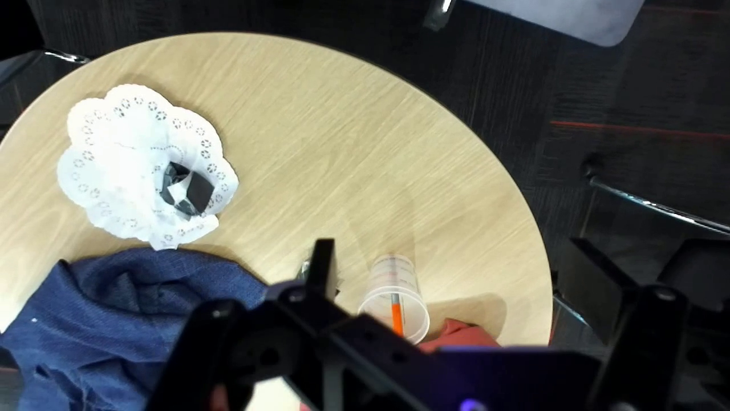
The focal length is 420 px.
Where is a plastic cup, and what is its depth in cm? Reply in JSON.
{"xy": [394, 272], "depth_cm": 56.9}
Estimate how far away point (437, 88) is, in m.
1.242
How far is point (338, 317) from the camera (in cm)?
10.2
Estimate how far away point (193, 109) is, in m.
0.525
